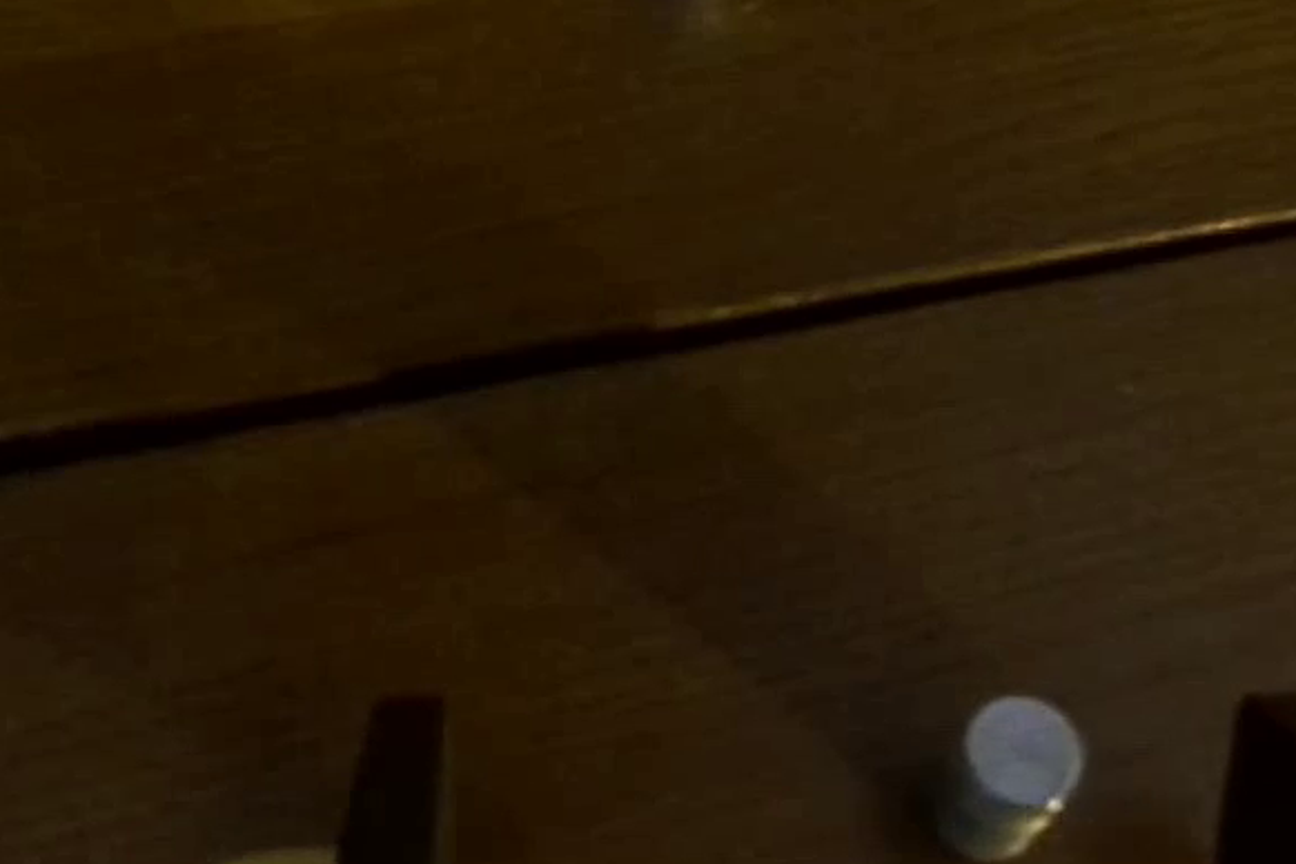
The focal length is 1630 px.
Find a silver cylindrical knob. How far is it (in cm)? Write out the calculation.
Location: (1018, 762)
Endpoints: (956, 754), (1063, 808)
Span in pixels = sqrt((1063 - 956)^2 + (808 - 754)^2) = 120 px
Real span: about 1.1 cm
Distance from the camera = focal length * real span / span in pixels = 1630 * 1.1 / 120 = 14.9 cm
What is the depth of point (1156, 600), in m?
0.177
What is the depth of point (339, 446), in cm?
18.4
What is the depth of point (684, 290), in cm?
19.3
